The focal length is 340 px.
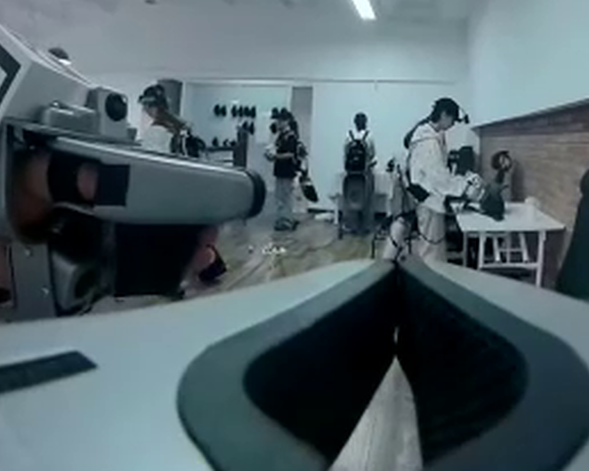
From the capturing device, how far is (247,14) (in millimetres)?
5212

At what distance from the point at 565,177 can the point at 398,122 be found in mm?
3451

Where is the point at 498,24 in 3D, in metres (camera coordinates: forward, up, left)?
(2.252, 1.784, -1.765)

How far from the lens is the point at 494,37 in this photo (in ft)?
8.044

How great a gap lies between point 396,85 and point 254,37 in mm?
2613

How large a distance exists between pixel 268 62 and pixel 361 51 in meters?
1.627

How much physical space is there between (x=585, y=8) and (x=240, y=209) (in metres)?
1.589

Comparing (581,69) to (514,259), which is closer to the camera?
(581,69)

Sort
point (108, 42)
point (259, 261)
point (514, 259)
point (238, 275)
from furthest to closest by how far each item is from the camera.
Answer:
1. point (108, 42)
2. point (259, 261)
3. point (238, 275)
4. point (514, 259)

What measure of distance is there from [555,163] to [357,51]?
12.973ft

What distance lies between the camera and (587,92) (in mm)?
977

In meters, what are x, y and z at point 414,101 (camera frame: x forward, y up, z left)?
(4.567, 1.891, -1.710)

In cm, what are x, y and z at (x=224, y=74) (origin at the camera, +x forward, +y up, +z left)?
(569.9, 265.5, 133.4)

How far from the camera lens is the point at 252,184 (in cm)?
17.7

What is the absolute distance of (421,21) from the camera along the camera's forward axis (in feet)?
13.755

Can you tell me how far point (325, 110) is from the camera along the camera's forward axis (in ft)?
17.049

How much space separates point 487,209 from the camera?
2048 millimetres

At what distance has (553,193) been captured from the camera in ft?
5.815

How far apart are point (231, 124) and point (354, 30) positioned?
2.953 m

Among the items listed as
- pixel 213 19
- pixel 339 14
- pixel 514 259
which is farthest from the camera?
pixel 213 19

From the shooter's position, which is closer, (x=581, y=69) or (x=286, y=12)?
(x=581, y=69)

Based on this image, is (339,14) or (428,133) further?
(339,14)

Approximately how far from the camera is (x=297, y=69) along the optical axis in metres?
5.177
